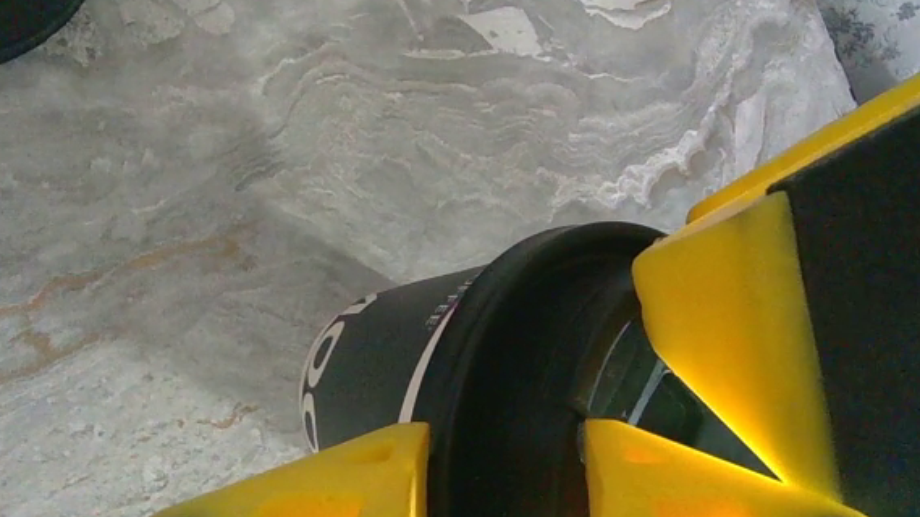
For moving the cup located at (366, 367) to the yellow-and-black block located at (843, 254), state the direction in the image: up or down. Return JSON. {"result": "up"}
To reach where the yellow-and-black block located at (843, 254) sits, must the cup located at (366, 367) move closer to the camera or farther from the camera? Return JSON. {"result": "closer"}
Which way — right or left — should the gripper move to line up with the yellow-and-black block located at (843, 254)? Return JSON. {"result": "right"}
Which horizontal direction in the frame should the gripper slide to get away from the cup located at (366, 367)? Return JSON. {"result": "right"}
